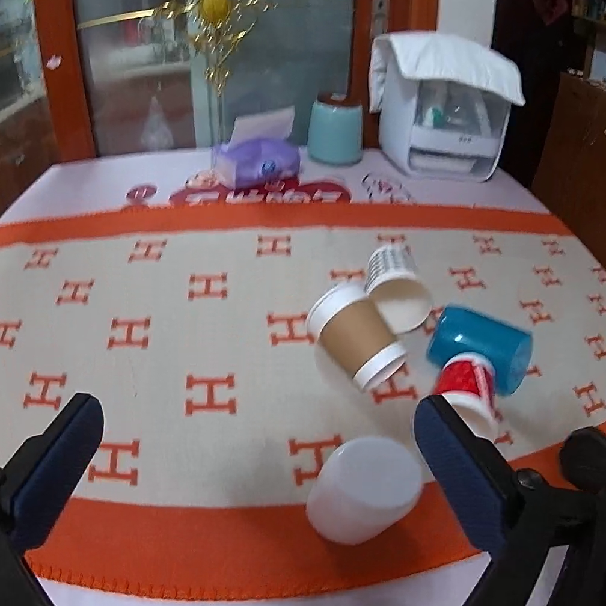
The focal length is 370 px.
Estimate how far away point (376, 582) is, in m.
0.20
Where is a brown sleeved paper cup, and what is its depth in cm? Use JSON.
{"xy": [344, 320], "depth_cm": 32.0}
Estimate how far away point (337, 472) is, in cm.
19.1
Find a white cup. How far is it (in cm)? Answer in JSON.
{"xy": [371, 480], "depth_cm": 18.5}
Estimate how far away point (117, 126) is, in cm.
75.9
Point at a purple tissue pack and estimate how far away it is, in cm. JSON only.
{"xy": [250, 163], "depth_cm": 60.7}
